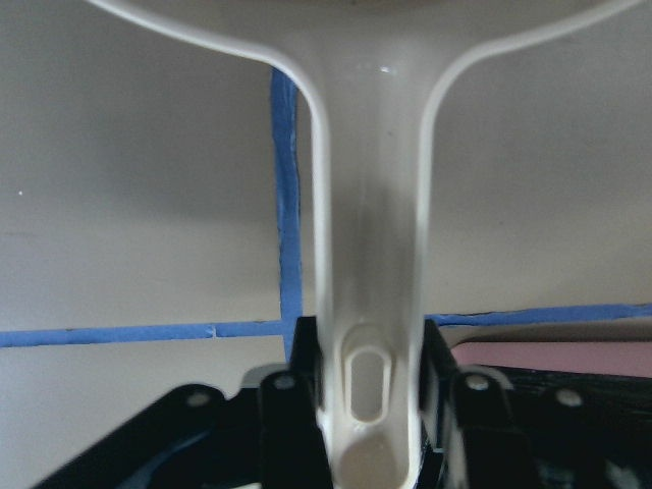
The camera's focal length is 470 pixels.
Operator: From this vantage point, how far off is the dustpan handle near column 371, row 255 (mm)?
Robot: 148 millimetres.
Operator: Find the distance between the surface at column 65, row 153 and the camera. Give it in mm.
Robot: 183 millimetres.
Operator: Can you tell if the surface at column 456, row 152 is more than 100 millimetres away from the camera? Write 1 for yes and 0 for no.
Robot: 1
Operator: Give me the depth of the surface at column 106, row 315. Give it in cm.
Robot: 21.8 centimetres.
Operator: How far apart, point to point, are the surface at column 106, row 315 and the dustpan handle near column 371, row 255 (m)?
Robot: 0.139 metres.
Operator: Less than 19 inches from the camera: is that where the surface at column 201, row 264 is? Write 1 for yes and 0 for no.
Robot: 1
